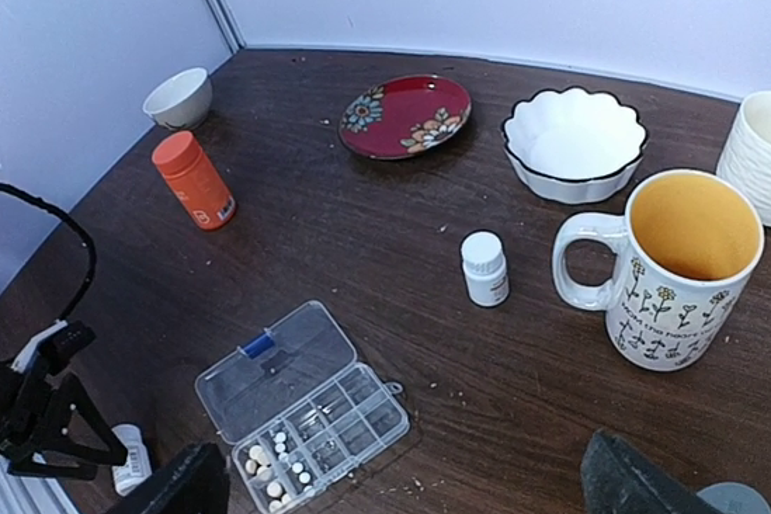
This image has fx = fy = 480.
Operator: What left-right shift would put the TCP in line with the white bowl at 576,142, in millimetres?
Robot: Should be 177 millimetres right.
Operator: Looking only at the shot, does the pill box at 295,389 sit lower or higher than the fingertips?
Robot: The pill box at 295,389 is higher in the shot.
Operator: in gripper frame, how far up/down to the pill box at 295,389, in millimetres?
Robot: The gripper should go 177 millimetres down.
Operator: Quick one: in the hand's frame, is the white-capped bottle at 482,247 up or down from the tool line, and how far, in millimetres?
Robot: It's 70 millimetres down in the gripper's frame.
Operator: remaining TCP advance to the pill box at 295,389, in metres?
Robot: Approximately 0.20 metres.
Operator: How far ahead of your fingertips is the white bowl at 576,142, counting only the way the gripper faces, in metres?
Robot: It's 0.38 metres.
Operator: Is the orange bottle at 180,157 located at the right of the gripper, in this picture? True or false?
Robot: false
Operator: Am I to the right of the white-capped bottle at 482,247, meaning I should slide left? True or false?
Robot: false
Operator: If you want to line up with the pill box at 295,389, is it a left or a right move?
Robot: The answer is left.
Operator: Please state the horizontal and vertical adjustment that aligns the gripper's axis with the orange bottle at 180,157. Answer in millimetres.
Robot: Shift 221 millimetres left and 37 millimetres down.
